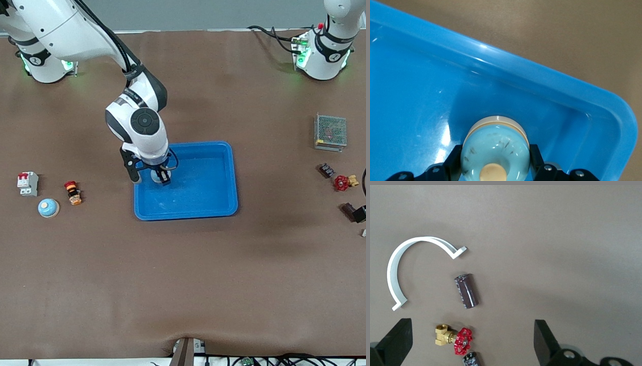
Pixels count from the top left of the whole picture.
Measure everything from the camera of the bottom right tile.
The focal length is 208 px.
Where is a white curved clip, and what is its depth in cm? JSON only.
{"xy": [393, 267], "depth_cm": 42.2}
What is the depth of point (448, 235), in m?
0.409
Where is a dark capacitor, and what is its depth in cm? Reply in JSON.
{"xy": [465, 290], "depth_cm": 38.9}
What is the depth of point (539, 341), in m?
0.137
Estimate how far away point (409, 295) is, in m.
0.440
